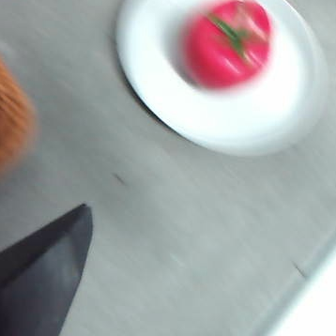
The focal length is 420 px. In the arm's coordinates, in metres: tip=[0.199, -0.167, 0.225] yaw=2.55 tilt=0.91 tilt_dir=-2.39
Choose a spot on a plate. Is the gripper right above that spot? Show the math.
Plate: at (284, 104)
Spot straight below the gripper: (148, 295)
Error right in the image ≈ 0.109 m
Error up in the image ≈ 0.165 m
Image right, in the arm's axes = (cos(yaw), sin(yaw)) = (cos(2.55), sin(2.55)) = (-0.830, 0.558)
Image up, in the arm's axes = (-sin(yaw), cos(yaw)) = (-0.558, -0.830)
Move = error right × image right + error up × image up = 0.109 × (-0.830, 0.558) + 0.165 × (-0.558, -0.830) = (-0.183, -0.076) m
Target = tip + move = (0.199, -0.167) + (-0.183, -0.076) = (0.016, -0.243) m
Length of the move = √((-0.183)² + (-0.076)²) = 0.198 m
Lined up (within 0.02 m)? 0.198 ≥ 0.02, so no
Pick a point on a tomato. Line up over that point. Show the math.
Tomato: at (227, 41)
Spot straight below the gripper: (148, 295)
Error right in the image ≈ 0.041 m
Error up in the image ≈ 0.189 m
Image right, in the arm's axes = (cos(yaw), sin(yaw)) = (cos(2.55), sin(2.55)) = (-0.830, 0.558)
Image up, in the arm's axes = (-sin(yaw), cos(yaw)) = (-0.558, -0.830)
Move = error right × image right + error up × image up = 0.041 × (-0.830, 0.558) + 0.189 × (-0.558, -0.830) = (-0.139, -0.134) m
Target = tip + move = (0.199, -0.167) + (-0.139, -0.134) = (0.060, -0.301) m
Length of the move = √((-0.139)² + (-0.134)²) = 0.193 m
Lined up before moving (within 0.02 m)? 0.193 ≥ 0.02, so no
